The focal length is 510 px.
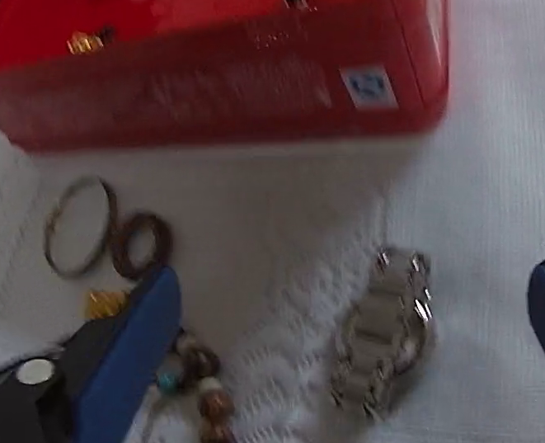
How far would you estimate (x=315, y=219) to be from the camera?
18.3cm

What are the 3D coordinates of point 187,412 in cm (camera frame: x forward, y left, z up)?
(17.3, 3.2, -6.9)

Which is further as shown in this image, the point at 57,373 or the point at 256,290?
the point at 256,290

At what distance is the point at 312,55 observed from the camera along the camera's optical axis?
5.83 inches

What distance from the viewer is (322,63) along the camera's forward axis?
0.150 metres

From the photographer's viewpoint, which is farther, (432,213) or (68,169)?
(68,169)

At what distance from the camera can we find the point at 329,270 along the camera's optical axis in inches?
6.79

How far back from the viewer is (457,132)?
0.171 m

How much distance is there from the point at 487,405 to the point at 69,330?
17.0cm

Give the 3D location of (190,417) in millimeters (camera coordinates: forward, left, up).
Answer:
(171, 31, -70)

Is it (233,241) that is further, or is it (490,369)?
(233,241)

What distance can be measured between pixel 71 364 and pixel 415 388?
0.102 meters

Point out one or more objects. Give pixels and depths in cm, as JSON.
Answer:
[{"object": "white square label", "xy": [368, 88], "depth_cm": 15.7}]

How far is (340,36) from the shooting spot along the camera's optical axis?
0.138 m

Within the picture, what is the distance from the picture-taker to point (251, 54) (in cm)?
15.3

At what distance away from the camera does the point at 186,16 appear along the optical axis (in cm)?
26.8

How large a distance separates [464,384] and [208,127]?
134mm

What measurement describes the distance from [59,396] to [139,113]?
0.146 meters
